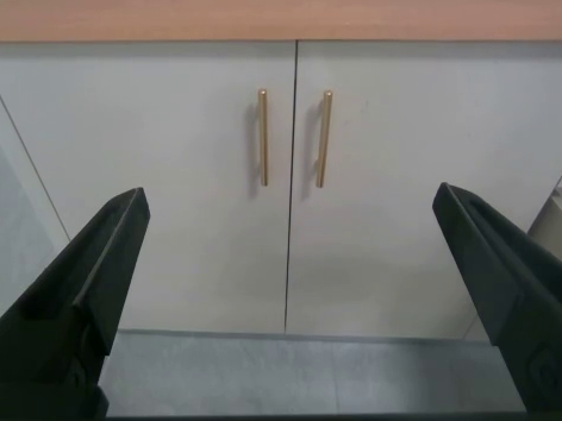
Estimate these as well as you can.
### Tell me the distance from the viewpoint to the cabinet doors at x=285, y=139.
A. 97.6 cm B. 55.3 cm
B

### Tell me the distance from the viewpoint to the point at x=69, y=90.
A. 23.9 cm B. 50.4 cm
B

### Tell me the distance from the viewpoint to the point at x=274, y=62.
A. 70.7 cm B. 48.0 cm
B

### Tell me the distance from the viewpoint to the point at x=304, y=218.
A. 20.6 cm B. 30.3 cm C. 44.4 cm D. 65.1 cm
D

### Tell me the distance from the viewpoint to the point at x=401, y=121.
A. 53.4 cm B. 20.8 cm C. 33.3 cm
A

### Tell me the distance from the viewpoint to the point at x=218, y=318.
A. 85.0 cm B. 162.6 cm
A

